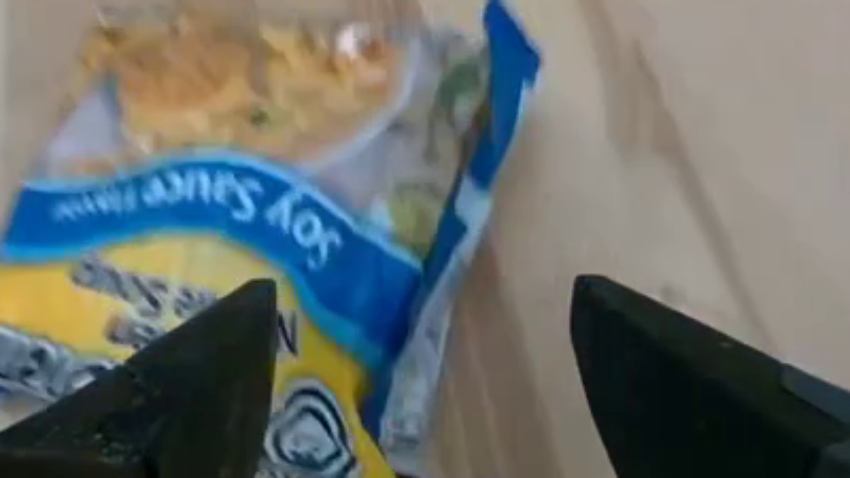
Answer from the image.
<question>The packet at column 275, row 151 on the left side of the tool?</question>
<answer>Yes.</answer>
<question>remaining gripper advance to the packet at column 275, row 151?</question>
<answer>45 mm.</answer>
